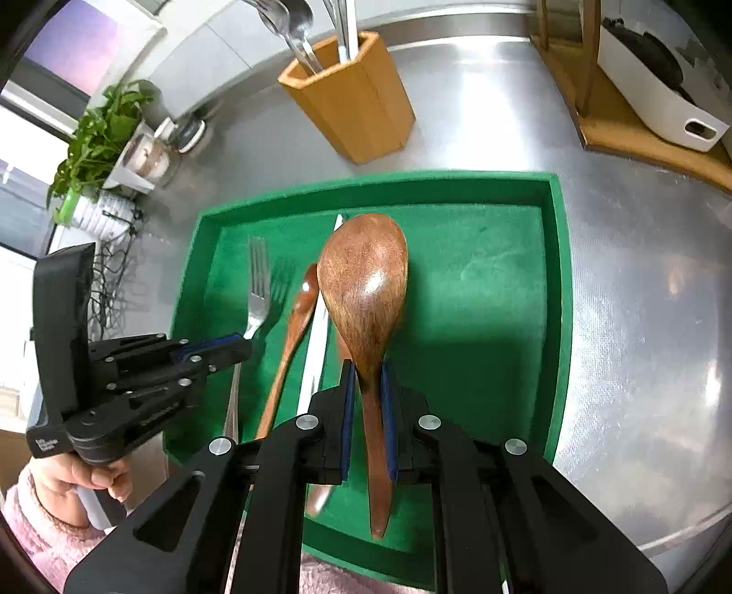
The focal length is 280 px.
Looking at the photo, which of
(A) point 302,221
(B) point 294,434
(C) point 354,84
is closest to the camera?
(B) point 294,434

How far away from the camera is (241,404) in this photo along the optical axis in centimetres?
21.7

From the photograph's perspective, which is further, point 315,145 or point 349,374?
point 315,145

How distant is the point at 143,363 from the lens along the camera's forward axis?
14.8 cm

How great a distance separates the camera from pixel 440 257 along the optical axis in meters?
0.180

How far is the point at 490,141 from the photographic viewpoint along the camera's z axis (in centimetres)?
19.5

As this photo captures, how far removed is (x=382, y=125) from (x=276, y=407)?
24.2cm

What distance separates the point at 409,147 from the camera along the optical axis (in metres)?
0.224

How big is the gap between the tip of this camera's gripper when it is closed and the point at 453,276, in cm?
8.8

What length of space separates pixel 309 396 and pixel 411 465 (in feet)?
0.450

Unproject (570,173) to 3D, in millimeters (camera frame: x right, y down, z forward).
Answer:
(162, -101, 162)

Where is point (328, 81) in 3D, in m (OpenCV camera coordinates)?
(-0.026, -0.152, 0.150)

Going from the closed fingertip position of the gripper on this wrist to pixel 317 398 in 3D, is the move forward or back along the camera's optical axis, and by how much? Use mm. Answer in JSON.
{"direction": "back", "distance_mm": 35}

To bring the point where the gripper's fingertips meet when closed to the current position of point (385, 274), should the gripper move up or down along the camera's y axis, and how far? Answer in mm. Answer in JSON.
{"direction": "up", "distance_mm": 47}

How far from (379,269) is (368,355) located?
0.035 m

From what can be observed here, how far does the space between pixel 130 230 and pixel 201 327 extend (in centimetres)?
46.2

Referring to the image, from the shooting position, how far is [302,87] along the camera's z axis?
0.152 m

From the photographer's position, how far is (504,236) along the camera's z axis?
0.166m

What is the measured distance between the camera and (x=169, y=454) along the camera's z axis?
0.208m

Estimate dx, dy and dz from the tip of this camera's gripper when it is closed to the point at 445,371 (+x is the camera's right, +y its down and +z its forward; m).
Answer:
(0.047, 0.007, 0.034)

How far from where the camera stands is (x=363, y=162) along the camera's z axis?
0.237 metres

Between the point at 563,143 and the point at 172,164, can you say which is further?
the point at 172,164

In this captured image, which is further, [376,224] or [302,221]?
[302,221]

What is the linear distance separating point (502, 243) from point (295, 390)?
0.590 ft

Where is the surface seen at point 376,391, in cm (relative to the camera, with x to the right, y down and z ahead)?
(0.5, 4.0, 11.8)

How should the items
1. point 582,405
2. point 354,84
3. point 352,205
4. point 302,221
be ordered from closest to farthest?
point 582,405
point 354,84
point 352,205
point 302,221

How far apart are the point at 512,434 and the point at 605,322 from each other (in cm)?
9.6
